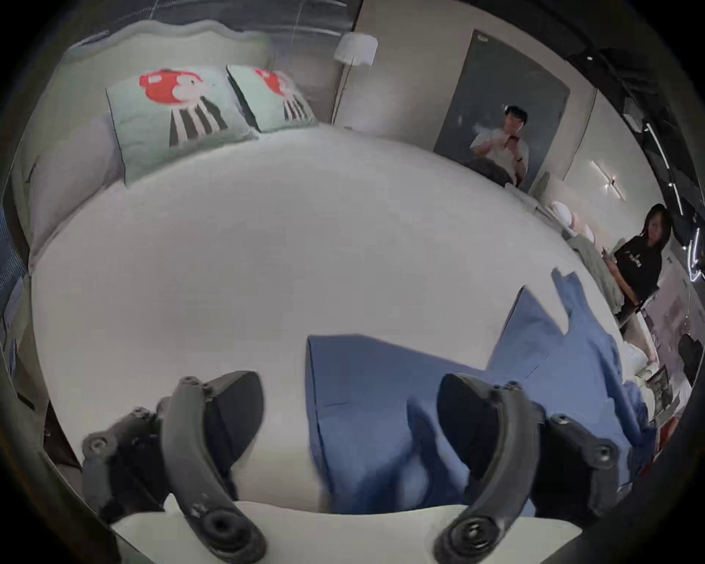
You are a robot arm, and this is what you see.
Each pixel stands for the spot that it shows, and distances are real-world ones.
d(point [368, 190], point [203, 171])	0.316 m
d(point [255, 115], point [282, 380])	0.895 m
d(point [469, 139], point [192, 205])	2.875 m
point [469, 139] range from camera	1.911 m
depth of point [203, 171]	0.293 m
closer to viewer point [379, 148] vs point [368, 190]	point [368, 190]
